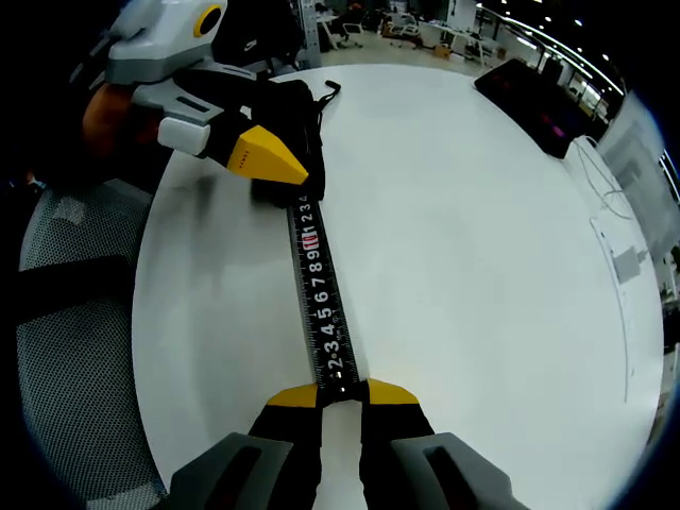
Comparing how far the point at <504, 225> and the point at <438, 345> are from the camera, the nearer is the point at <438, 345>.
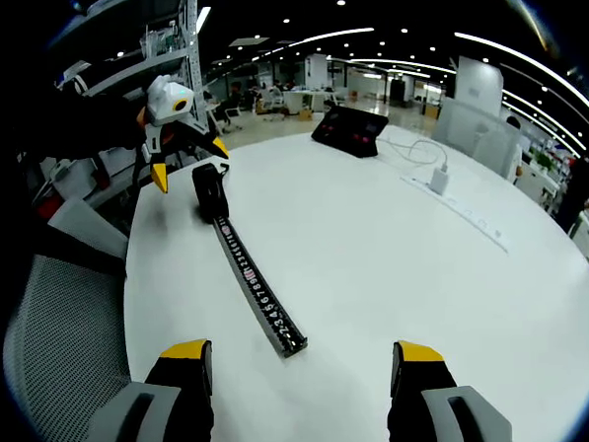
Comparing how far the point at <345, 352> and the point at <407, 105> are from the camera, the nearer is the point at <345, 352>.
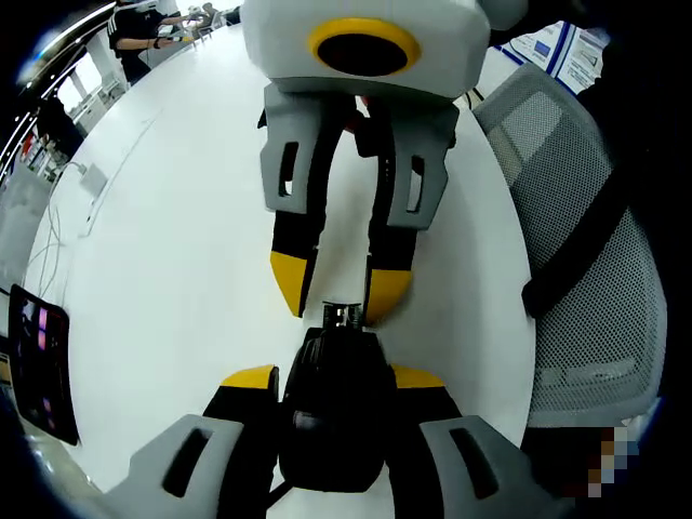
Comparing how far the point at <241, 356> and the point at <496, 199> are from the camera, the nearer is the point at <241, 356>.
